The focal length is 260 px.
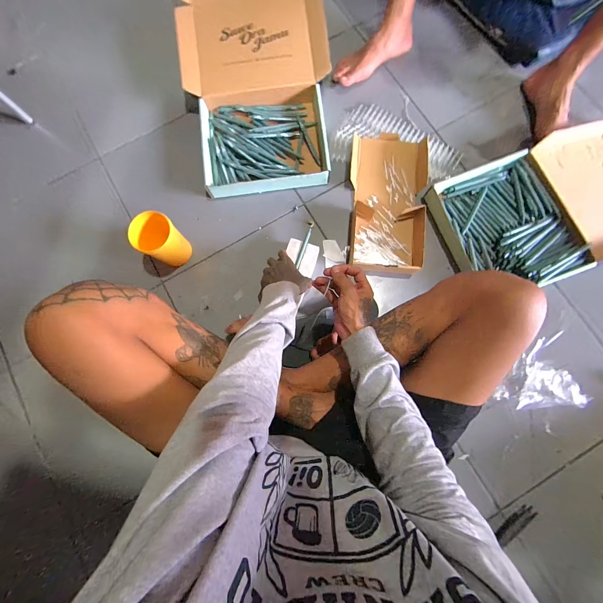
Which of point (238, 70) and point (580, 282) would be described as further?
point (580, 282)

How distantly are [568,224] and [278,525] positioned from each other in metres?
0.80

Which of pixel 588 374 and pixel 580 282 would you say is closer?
pixel 588 374

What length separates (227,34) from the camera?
659 millimetres

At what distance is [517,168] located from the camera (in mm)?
621

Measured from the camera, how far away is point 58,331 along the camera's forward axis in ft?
0.88

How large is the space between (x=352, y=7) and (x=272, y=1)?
21.1 cm

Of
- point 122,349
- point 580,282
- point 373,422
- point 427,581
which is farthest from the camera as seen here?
point 580,282

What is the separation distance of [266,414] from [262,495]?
0.07 m

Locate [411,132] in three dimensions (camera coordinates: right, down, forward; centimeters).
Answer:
(28.4, -43.6, 68.4)

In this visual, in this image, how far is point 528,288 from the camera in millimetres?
348

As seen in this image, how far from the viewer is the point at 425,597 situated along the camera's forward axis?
22.5 cm

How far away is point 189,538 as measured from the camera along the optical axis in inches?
7.16

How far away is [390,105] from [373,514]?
2.850 ft

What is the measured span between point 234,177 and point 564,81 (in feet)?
2.61

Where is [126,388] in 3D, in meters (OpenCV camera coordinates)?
(-0.214, 0.106, 0.324)

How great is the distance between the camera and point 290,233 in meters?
0.65

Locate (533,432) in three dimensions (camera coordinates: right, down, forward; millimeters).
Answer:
(509, 288, 581)

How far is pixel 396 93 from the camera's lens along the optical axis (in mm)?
699

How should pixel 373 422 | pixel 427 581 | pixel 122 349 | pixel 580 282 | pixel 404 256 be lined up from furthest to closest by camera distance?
1. pixel 580 282
2. pixel 404 256
3. pixel 373 422
4. pixel 122 349
5. pixel 427 581

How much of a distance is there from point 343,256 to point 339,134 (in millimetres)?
334

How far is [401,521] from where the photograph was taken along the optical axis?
0.916 ft

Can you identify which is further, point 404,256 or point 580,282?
point 580,282
